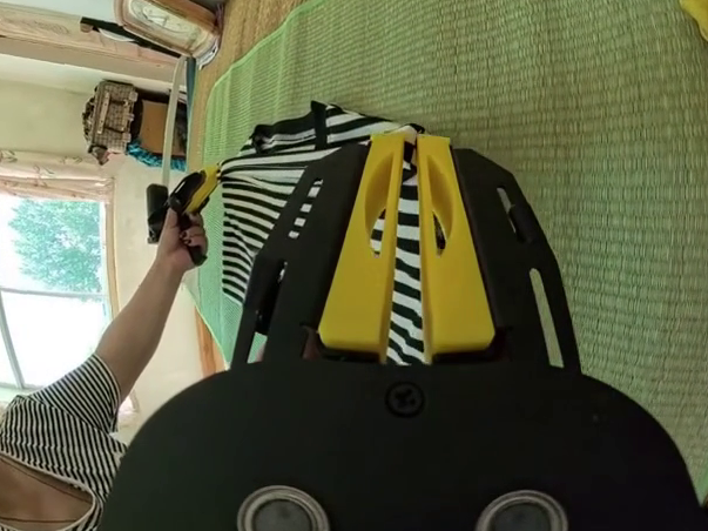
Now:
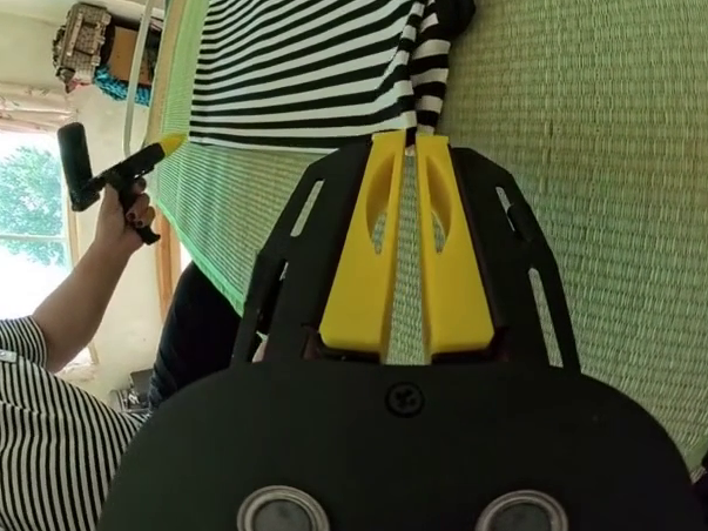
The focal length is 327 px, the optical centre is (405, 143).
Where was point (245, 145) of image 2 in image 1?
hidden
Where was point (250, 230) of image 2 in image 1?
hidden
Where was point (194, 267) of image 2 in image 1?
hidden
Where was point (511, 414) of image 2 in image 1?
on the gripper
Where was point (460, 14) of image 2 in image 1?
hidden
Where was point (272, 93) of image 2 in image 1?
hidden
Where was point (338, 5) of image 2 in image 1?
hidden
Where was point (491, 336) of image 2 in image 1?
on the gripper
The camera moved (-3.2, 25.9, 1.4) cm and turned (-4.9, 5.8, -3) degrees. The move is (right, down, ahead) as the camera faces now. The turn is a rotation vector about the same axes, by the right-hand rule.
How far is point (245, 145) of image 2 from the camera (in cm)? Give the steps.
Match in image 1: hidden, so can't triangulate
Estimated depth ≈ 40.0 cm
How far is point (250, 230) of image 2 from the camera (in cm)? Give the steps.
Match in image 1: hidden, so can't triangulate
Estimated depth ≈ 37.7 cm
